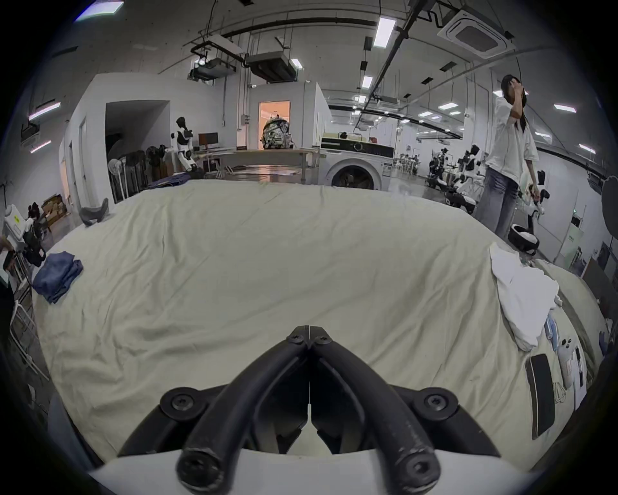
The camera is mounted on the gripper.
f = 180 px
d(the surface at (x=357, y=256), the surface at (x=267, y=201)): 15.5 in
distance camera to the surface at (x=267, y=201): 24.3 in
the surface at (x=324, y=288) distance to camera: 11.2 in
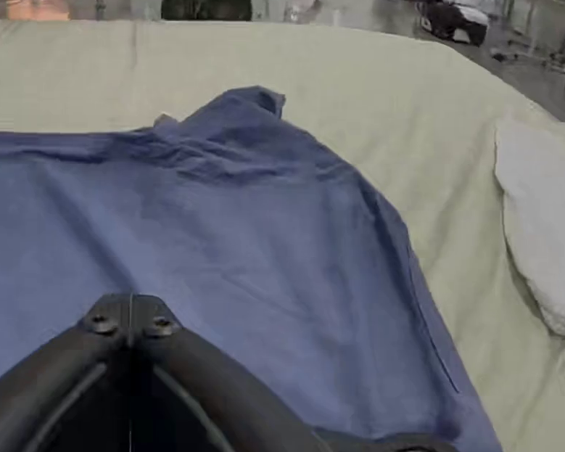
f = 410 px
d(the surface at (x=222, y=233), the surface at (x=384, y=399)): 7.5 in
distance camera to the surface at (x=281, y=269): 13.5 in
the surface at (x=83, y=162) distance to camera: 15.0 in
